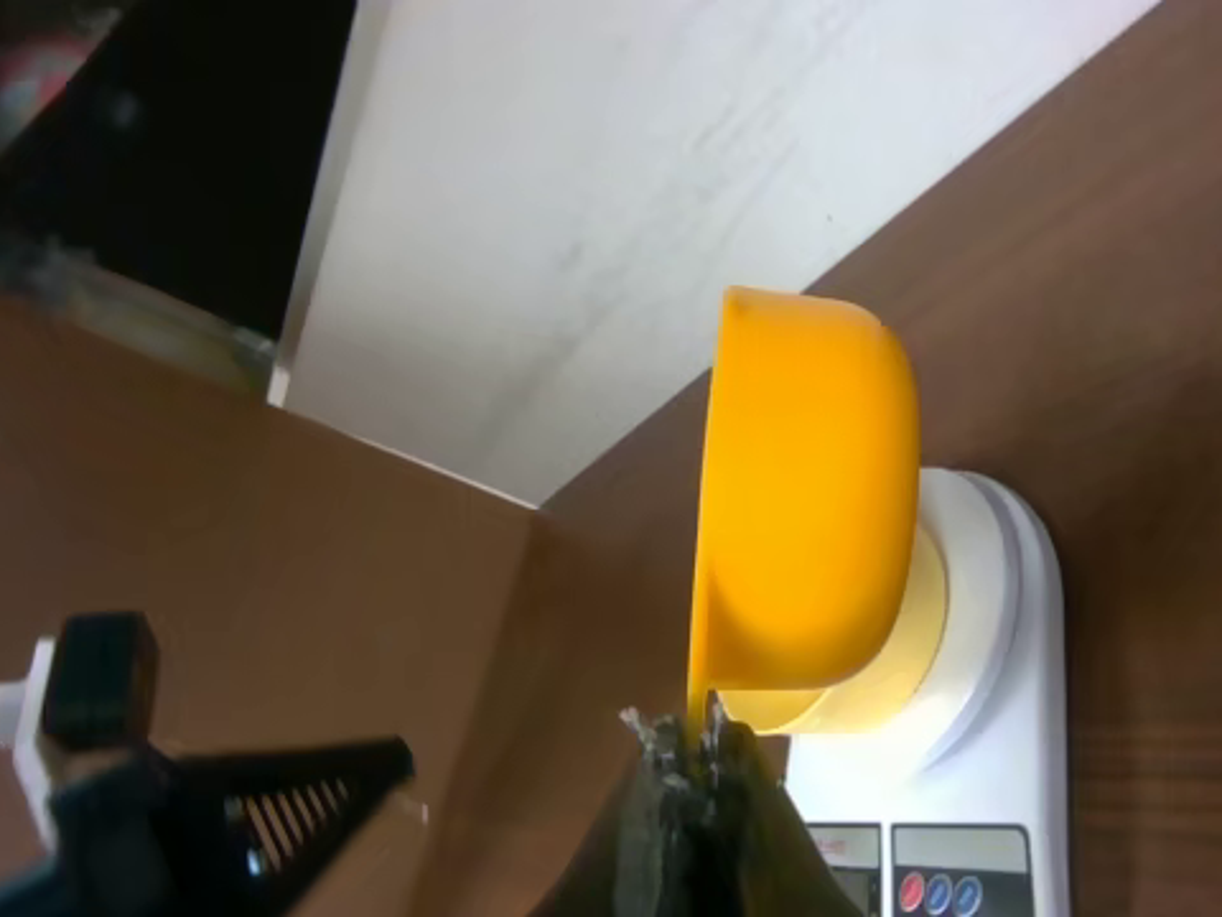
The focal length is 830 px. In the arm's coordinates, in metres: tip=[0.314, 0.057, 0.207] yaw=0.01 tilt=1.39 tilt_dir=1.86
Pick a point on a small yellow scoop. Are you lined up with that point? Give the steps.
Small yellow scoop: pixel (810, 467)
Where the gripper would land if lowered vertically: right of the picture
Offset right in the picture: about 0.021 m, ignoring height (the point only appears left of the landing spot because of the viewpoint)
Offset up in the picture: about 0.031 m
Picture right, in the arm's axes = (cos(yaw), sin(yaw)) = (cos(0.01), sin(0.01)) = (1.000, 0.010)
Picture up, in the arm's axes = (-sin(yaw), cos(yaw)) = (-0.010, 1.000)
Move = offset right * picture right + offset up * picture up = 0.021 * (1.000, 0.010) + 0.031 * (-0.010, 1.000) = (0.021, 0.031) m
Target = tip + move = (0.314, 0.057) + (0.021, 0.031) = (0.335, 0.088) m
Distance to move = sqrt(0.021^2 + 0.031^2) = 0.037 m
Lined up (within 0.02 m)? 0.037 >= 0.02, so no
